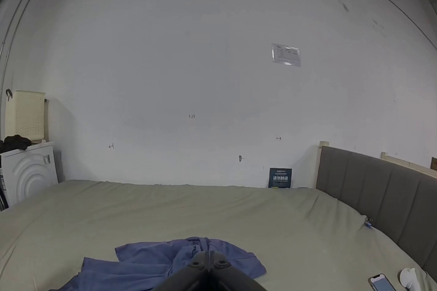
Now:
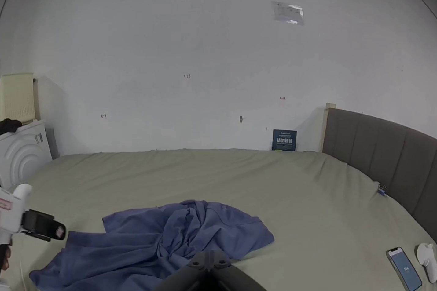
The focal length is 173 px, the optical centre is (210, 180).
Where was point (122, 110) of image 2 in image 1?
[129, 144]
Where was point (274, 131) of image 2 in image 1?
[271, 170]
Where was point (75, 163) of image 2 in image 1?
[83, 190]
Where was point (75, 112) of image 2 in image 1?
[84, 140]
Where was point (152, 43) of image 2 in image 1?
[161, 82]
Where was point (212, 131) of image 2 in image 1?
[213, 169]
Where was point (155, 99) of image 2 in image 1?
[161, 136]
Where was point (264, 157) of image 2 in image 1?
[261, 195]
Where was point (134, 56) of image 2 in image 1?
[143, 92]
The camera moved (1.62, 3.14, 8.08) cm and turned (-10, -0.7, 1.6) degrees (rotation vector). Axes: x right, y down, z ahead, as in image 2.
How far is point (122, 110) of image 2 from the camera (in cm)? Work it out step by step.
In image 1: (129, 144)
Lens distortion: too large to triangulate
Estimated depth ≈ 105.1 cm
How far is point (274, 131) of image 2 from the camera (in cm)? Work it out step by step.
In image 1: (271, 170)
Lens distortion: too large to triangulate
Estimated depth ≈ 108.6 cm
